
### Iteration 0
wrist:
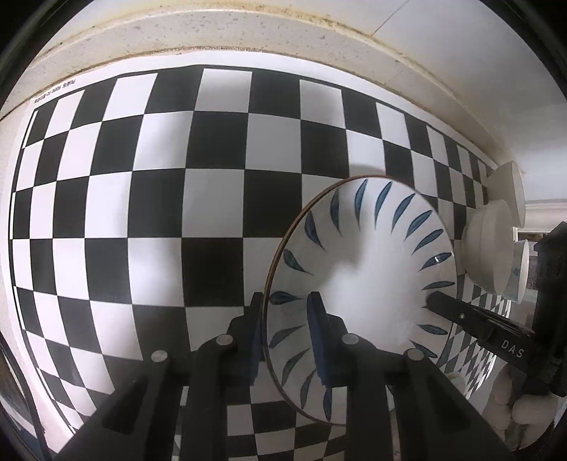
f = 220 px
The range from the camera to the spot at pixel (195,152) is 14.3cm.
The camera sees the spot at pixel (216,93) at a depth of 14.5cm.

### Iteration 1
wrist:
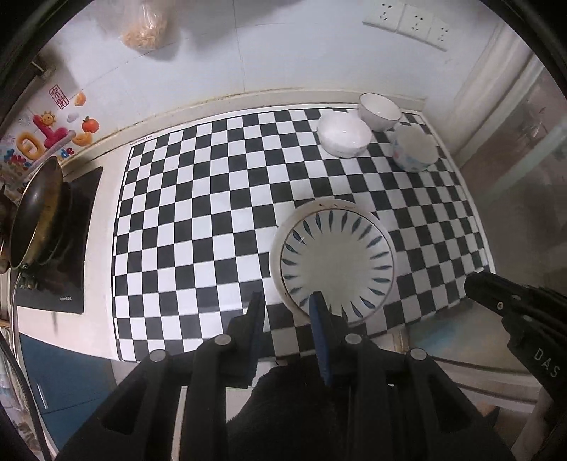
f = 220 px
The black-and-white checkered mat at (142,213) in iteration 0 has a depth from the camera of 13.3cm.
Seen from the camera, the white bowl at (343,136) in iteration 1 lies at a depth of 41.7cm.

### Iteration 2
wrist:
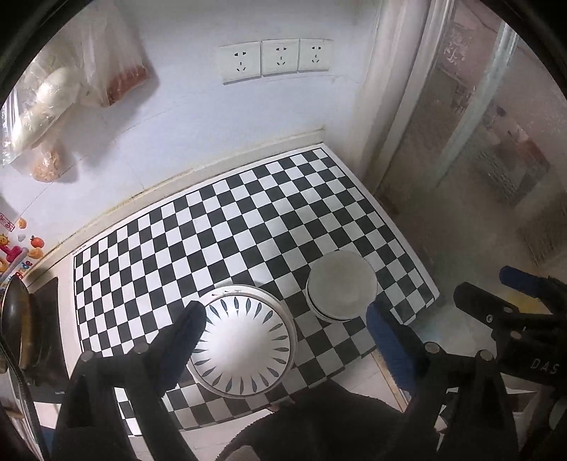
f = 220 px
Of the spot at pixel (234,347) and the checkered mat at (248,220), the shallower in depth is the spot at pixel (234,347).
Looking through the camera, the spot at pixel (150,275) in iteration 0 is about 13.4cm away.
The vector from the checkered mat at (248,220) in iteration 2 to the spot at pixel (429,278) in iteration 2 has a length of 45.6cm.
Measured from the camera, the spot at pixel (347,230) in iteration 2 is 48.5cm away.
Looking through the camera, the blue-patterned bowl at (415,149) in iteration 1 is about 38.1cm away.
